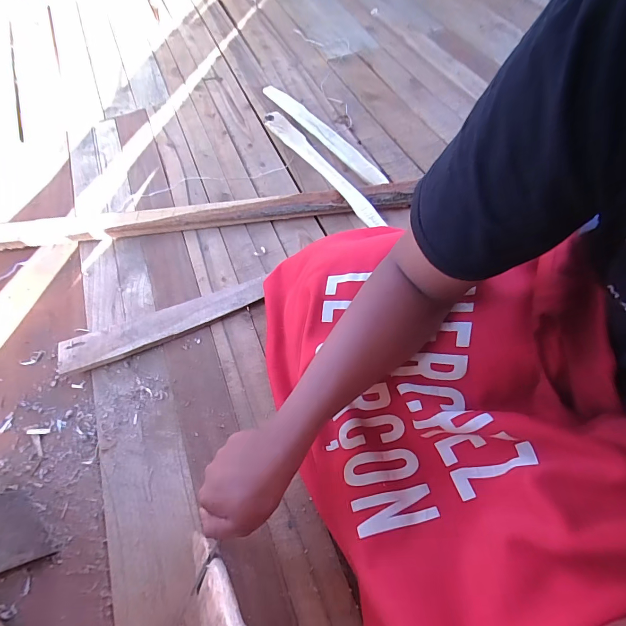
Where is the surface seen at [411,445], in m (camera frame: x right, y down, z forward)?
(0.116, 0.156, 0.417)

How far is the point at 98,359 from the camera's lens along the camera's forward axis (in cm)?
57.4

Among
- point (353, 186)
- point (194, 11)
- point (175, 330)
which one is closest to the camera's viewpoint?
point (175, 330)

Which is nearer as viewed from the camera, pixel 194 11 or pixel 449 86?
pixel 449 86

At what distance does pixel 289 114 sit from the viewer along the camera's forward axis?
34.87 inches

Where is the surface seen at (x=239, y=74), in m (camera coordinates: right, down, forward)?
(-0.207, -0.672, 0.997)

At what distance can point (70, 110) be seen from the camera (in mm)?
945

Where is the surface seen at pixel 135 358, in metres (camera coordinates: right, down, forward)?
(-0.295, 0.075, 0.593)

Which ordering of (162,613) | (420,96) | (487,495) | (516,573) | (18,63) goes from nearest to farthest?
(516,573) < (487,495) < (162,613) < (420,96) < (18,63)

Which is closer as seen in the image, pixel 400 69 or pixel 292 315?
pixel 292 315

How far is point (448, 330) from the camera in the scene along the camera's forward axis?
0.400 m

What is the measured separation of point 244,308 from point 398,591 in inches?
17.20

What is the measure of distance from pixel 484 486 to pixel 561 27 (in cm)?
37.2

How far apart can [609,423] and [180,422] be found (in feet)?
1.710

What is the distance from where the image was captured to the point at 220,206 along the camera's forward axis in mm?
710

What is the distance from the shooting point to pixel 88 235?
71.3cm

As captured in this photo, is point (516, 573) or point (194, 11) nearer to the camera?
point (516, 573)

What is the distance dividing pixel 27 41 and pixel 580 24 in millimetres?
1592

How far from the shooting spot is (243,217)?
708 mm

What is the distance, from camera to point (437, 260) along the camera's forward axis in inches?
12.21

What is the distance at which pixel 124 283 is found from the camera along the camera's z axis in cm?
67.6

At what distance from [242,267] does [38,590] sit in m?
0.527

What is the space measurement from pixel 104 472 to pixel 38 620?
16.5 cm
